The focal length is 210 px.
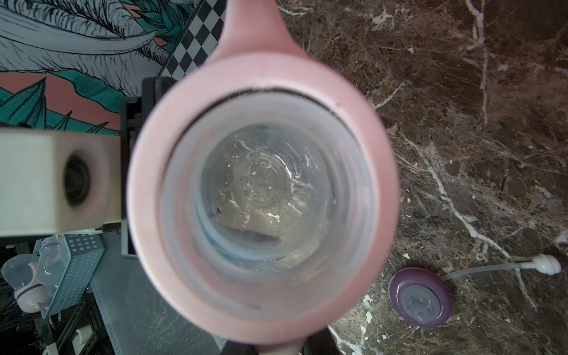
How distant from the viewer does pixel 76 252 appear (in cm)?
54.0

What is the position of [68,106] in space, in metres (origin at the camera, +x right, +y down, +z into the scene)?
(-0.515, -0.157, 0.481)

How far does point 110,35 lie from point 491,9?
667 mm

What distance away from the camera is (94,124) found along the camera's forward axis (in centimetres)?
54.4

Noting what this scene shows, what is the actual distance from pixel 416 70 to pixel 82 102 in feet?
2.305

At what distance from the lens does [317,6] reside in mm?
354

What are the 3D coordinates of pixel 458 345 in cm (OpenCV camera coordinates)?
(21.3, 19.2, 25.5)

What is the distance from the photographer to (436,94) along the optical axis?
10.95 inches

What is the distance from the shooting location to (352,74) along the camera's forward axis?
325 millimetres

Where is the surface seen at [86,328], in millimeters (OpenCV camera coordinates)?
(-631, 447, 623)

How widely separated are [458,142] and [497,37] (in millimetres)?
117

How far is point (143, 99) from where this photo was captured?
5.03 inches

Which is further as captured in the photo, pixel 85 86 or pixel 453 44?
pixel 85 86

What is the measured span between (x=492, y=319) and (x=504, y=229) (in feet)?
0.325

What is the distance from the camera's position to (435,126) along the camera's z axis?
276 millimetres

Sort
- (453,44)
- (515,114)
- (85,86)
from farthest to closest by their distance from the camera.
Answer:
1. (85,86)
2. (453,44)
3. (515,114)

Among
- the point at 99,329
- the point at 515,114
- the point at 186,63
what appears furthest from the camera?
the point at 99,329

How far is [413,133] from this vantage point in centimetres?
28.7

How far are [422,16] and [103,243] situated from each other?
2.947 feet

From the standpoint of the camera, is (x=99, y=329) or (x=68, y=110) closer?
(x=68, y=110)

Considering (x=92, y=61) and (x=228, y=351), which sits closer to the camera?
(x=228, y=351)

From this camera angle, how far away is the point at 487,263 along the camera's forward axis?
0.248 meters

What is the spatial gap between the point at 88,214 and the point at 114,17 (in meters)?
0.575
